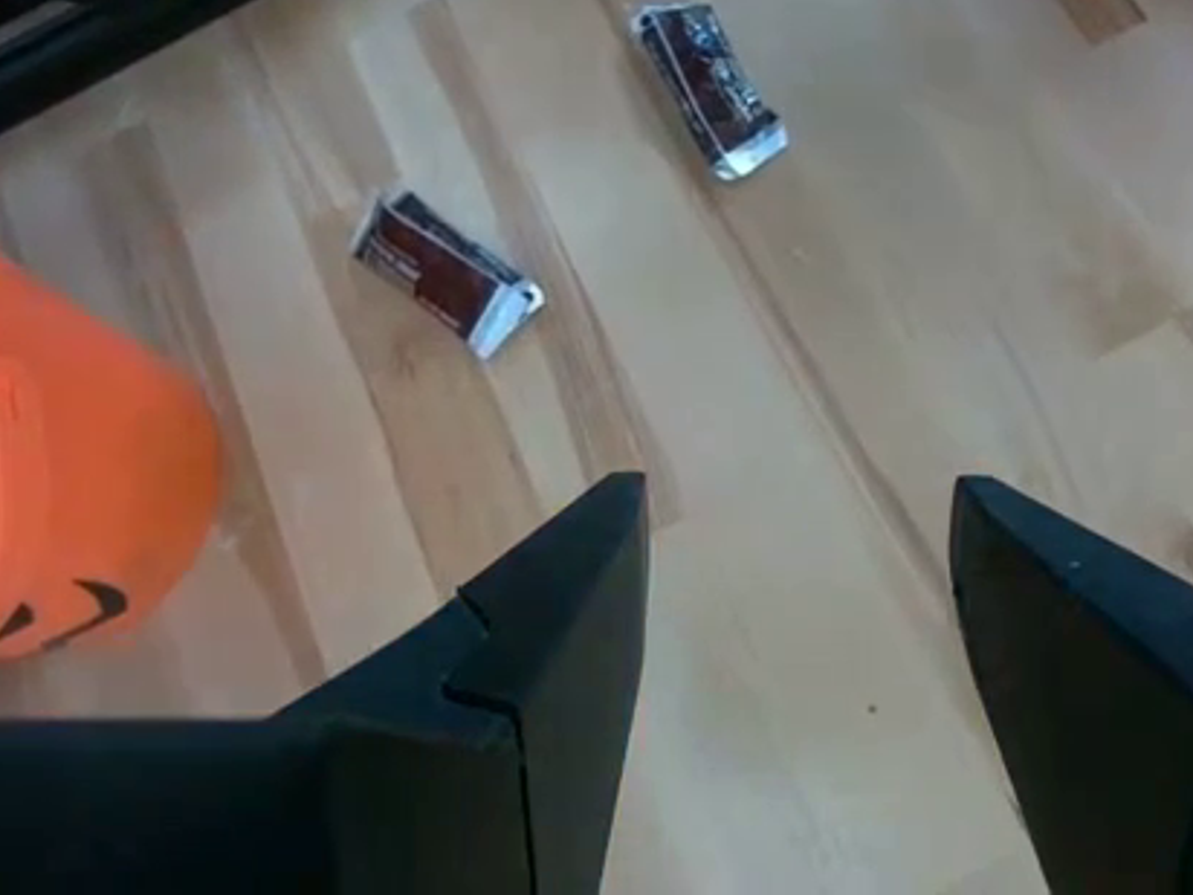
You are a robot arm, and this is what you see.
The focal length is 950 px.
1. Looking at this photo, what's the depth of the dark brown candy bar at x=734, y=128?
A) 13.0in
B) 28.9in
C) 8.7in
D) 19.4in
A
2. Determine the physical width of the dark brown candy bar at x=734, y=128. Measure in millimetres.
26mm
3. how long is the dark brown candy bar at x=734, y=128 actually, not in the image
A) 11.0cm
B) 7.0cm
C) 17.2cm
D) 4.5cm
B
